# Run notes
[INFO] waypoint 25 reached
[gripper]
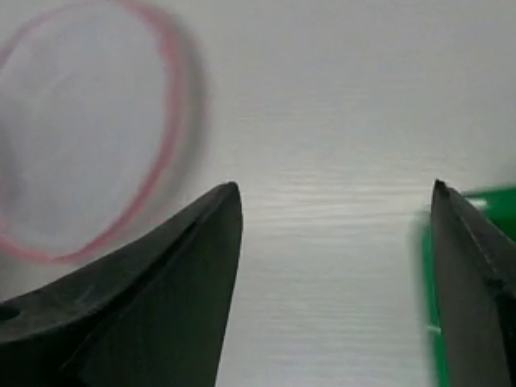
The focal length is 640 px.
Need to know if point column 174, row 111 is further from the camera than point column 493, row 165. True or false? true
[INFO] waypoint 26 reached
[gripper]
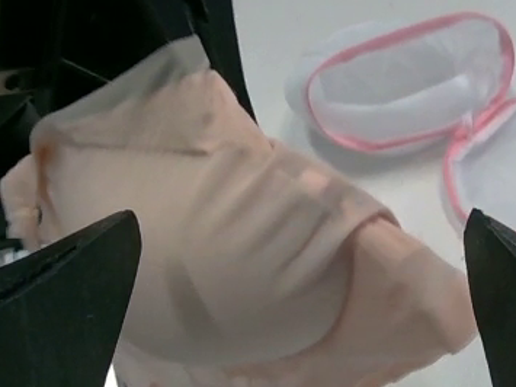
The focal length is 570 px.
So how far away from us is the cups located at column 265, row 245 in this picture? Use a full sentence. The depth of the cups located at column 265, row 245 is 17.1cm.
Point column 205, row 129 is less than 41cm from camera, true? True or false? true
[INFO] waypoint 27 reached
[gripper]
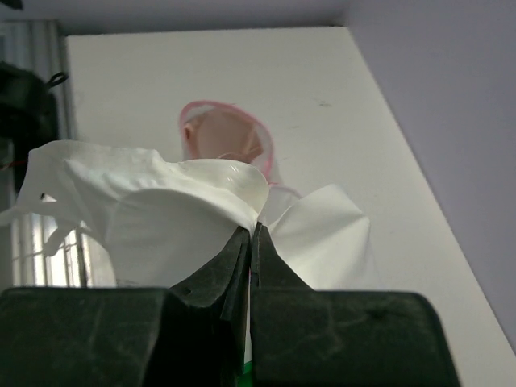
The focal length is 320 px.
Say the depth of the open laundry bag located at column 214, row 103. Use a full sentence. Seen from the camera, the open laundry bag located at column 214, row 103 lies at a depth of 49.8cm.
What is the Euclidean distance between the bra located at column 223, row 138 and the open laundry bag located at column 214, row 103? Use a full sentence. The bra located at column 223, row 138 and the open laundry bag located at column 214, row 103 are 7.6cm apart.
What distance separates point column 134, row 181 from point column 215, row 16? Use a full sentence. The real-world distance between point column 134, row 181 and point column 215, row 16 is approximately 74.5cm.
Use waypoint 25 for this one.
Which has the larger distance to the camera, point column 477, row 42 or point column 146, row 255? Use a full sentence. When point column 477, row 42 and point column 146, row 255 are compared by camera distance, the farther is point column 477, row 42.
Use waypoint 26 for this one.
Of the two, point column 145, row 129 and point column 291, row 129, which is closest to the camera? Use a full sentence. Comparing how far point column 145, row 129 and point column 291, row 129 are from the camera, the nearer is point column 145, row 129.
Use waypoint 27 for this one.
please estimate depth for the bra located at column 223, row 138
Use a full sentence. From where the picture was taken, the bra located at column 223, row 138 is about 55.9cm away.
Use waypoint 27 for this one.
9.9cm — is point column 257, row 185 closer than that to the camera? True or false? false
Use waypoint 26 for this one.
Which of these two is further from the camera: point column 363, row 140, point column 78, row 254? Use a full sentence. As for point column 363, row 140 and point column 78, row 254, the farther away is point column 363, row 140.
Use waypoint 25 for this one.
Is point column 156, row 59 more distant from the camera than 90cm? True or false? false
